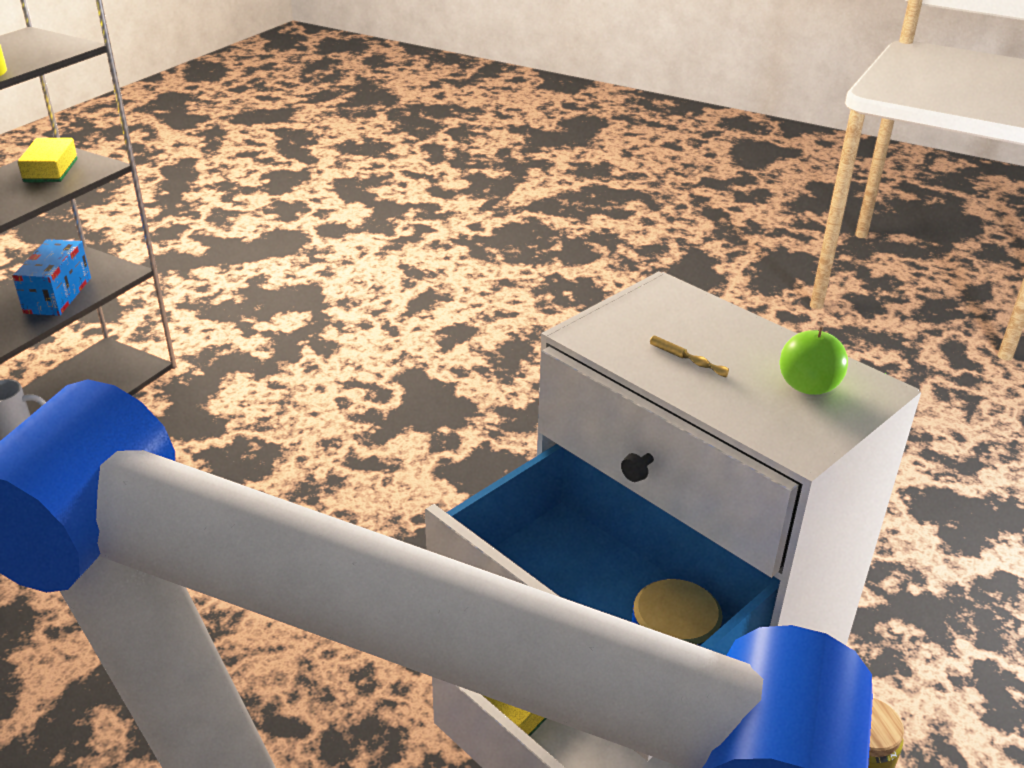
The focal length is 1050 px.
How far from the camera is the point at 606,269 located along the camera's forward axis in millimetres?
2351

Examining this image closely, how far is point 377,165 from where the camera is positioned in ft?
9.175

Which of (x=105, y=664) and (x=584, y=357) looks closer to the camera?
(x=105, y=664)

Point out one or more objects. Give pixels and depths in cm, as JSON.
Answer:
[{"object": "can", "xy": [678, 610], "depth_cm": 100.8}]

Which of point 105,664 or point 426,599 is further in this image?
point 105,664

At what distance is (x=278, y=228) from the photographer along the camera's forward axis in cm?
248.9

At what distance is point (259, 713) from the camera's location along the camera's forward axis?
136.6cm

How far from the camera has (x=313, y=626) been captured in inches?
27.91

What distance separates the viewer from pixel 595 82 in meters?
3.352

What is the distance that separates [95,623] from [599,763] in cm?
62.1

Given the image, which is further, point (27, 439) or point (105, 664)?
point (105, 664)

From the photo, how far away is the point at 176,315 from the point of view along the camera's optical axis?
2.163 meters

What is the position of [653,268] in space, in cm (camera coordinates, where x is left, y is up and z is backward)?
(-31.8, 25.9, -235.8)

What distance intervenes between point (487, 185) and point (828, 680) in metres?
2.150

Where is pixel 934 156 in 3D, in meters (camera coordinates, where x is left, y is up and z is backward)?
(-1.169, 0.630, -2.905)

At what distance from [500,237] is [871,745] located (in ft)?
5.098

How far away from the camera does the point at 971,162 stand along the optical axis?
9.433 ft

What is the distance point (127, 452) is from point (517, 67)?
2.947 metres
